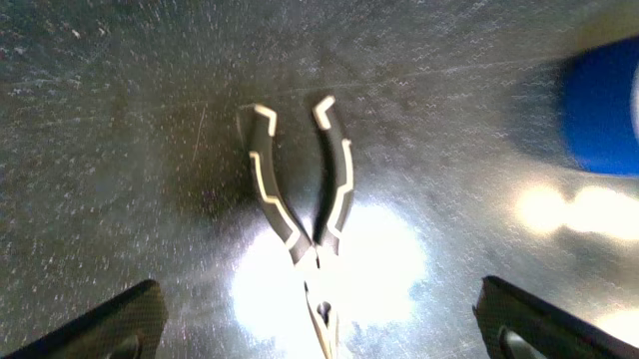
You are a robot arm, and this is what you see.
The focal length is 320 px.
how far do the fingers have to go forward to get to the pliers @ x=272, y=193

Roughly 93 mm.

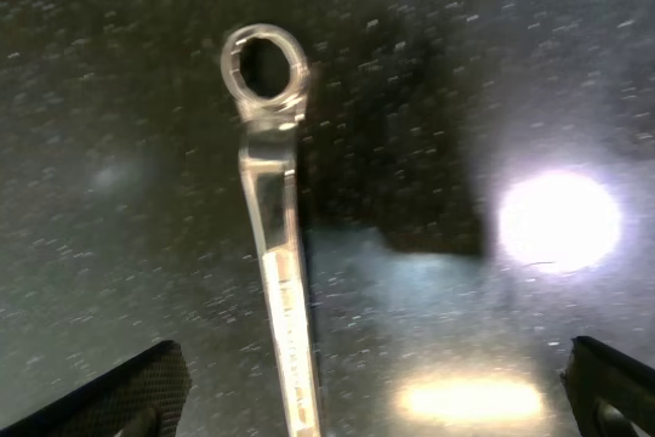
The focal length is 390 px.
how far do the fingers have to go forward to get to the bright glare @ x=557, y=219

Roughly 44 mm.

